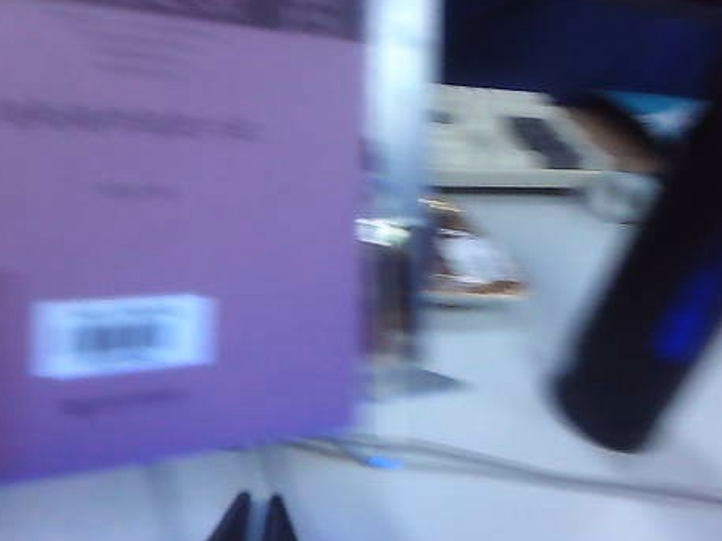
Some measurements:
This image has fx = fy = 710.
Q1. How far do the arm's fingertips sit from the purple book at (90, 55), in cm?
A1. ~12.2cm

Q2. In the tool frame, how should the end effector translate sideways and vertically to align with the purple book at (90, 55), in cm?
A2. 5.0cm to the left, 3.0cm up

